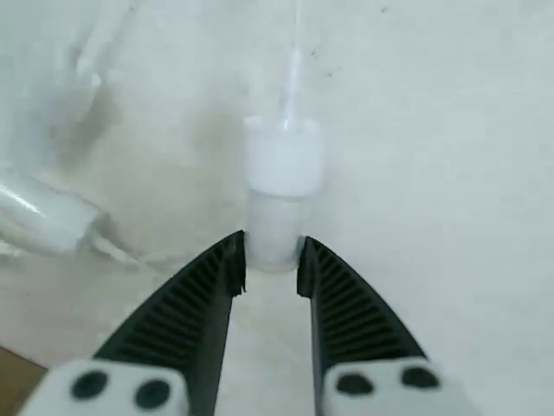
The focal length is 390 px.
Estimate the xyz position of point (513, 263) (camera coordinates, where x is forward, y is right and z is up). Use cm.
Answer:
(17.3, 10.6, -2.6)

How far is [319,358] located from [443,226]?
0.107 meters

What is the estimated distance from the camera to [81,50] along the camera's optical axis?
14.9 cm

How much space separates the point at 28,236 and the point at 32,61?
77 millimetres

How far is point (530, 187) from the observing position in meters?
0.161

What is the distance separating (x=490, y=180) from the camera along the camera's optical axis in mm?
161

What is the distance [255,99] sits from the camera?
6.05 inches

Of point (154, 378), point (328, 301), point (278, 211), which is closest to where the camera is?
point (154, 378)

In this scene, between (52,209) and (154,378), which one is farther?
(52,209)

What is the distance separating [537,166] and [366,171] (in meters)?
0.067

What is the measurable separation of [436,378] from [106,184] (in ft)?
0.486

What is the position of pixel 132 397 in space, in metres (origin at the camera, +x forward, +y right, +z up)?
(0.070, -0.025, -0.035)

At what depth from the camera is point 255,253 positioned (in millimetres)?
149

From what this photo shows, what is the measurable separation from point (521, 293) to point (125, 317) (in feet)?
0.623

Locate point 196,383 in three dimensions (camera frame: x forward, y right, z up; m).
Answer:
(0.080, -0.016, -0.037)

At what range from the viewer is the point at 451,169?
15.9 centimetres

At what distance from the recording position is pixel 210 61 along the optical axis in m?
0.150

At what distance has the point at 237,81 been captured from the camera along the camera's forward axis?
152 millimetres

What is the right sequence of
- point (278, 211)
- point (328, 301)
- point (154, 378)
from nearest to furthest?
point (154, 378)
point (328, 301)
point (278, 211)

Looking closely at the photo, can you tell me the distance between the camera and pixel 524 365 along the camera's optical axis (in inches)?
7.64

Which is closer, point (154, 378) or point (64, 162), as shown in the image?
point (154, 378)

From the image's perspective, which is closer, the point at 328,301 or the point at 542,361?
the point at 328,301

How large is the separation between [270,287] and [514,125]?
12.3 centimetres
